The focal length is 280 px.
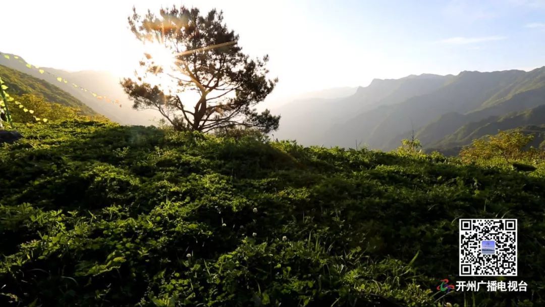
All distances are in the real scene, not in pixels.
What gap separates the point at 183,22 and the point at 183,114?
5.88 m

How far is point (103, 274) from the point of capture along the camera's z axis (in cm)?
281

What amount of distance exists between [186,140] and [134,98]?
11.7 m

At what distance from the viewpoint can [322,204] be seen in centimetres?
471

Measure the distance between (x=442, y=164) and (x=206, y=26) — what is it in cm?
1617

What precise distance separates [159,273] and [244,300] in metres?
0.98

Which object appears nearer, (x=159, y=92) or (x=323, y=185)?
(x=323, y=185)

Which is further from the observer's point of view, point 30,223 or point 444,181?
point 444,181

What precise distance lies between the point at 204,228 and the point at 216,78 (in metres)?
16.4

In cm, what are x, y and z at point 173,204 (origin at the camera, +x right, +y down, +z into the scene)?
(-155, 79, 433)

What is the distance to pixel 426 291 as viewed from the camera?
2752 millimetres

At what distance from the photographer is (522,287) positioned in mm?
2889

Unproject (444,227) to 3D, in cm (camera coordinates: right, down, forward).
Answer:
(247, 107, 398)

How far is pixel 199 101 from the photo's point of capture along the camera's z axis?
1916 centimetres

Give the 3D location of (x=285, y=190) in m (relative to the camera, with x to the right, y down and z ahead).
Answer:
(0.25, 0.70, 5.20)

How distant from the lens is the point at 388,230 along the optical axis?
3953 mm

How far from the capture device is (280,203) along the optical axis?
183 inches

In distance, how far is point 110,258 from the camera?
296cm

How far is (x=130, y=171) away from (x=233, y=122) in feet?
46.6

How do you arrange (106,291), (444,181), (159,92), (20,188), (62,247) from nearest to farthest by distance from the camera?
(106,291) < (62,247) < (20,188) < (444,181) < (159,92)

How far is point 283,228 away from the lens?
154 inches

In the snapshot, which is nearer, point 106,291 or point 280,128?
point 106,291

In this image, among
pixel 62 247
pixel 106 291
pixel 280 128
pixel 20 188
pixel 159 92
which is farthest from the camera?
pixel 280 128
